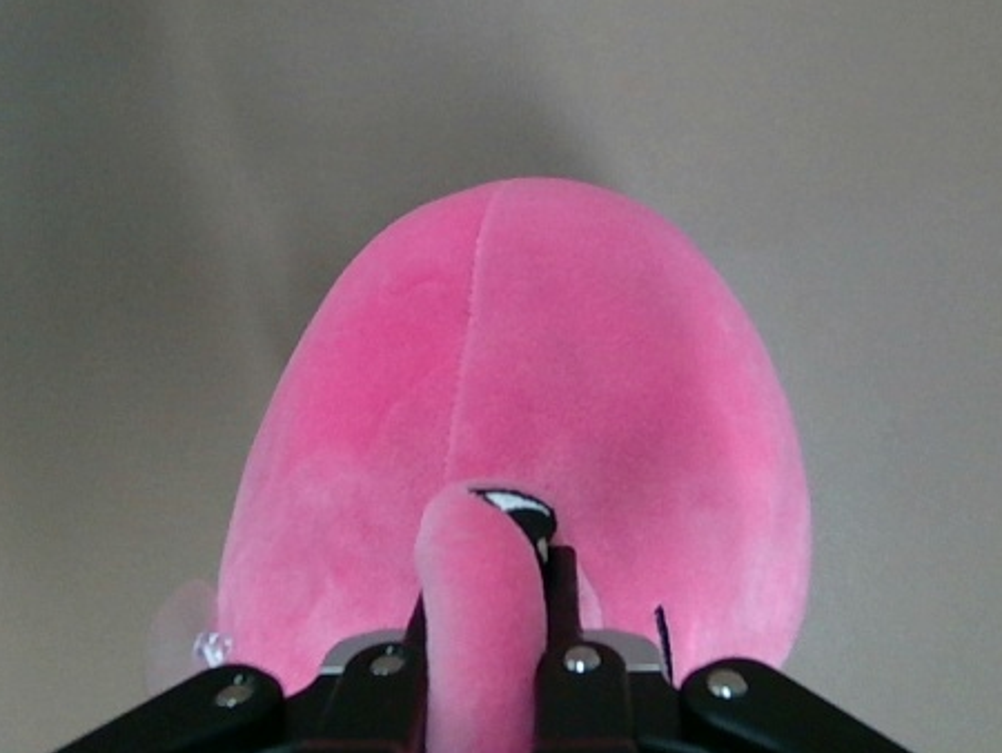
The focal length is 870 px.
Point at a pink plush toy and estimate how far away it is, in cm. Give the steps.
Position in the image: (535, 341)
Endpoints: (232, 636), (762, 348)
Size in the image = sqrt((762 - 232)**2 + (636 - 348)**2) = 603 px
Real size ~ 15.0 cm
Depth = focal length * real size / size in the image = 870 * 15.0 / 603 = 21.6 cm
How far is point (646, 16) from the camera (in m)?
0.374
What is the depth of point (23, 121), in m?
0.381
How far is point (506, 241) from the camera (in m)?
0.229
